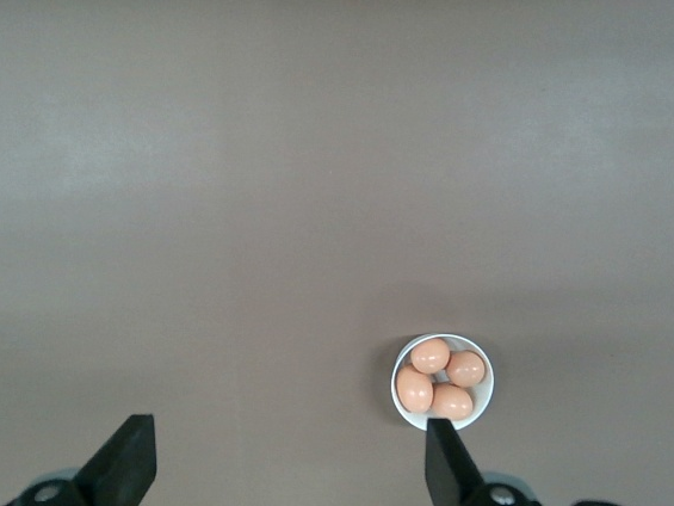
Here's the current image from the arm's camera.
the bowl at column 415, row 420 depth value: 53.7 cm
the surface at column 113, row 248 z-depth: 54.4 cm
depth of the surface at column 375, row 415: 57.8 cm
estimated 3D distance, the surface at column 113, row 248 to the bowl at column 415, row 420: 41.2 cm
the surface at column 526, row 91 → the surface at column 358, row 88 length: 19.6 cm
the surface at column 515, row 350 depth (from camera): 57.6 cm
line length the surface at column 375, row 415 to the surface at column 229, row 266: 26.0 cm
